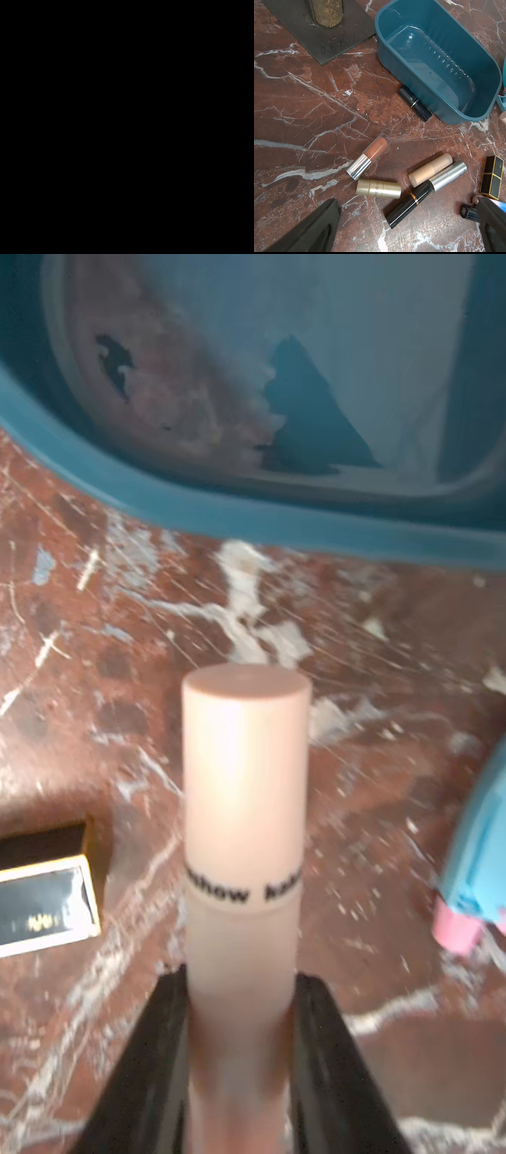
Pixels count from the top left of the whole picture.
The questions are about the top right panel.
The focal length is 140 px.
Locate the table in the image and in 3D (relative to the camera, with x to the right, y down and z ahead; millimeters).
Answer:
[272, 98], at (-152, -38, 241)

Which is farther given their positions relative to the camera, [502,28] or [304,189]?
[502,28]

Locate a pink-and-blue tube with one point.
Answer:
(505, 209)

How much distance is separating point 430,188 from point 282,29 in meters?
0.35

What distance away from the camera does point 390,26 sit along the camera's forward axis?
10.73 inches

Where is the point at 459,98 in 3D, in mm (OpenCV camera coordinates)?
(178, -58, 286)

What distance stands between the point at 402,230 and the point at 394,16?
1.126ft

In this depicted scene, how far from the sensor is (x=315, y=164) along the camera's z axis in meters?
0.22

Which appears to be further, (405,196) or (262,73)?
(262,73)

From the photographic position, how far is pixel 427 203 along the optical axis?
226 mm

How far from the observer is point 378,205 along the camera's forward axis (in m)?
0.22

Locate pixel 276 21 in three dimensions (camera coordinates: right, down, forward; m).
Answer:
(-0.168, -0.164, 0.275)

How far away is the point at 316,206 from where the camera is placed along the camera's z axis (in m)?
0.21

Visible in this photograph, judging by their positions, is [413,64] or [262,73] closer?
[262,73]

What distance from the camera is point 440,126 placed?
0.873 feet

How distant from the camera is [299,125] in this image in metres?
0.23

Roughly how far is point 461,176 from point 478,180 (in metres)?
0.04

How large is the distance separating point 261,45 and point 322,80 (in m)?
0.10

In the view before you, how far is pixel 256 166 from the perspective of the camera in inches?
8.49
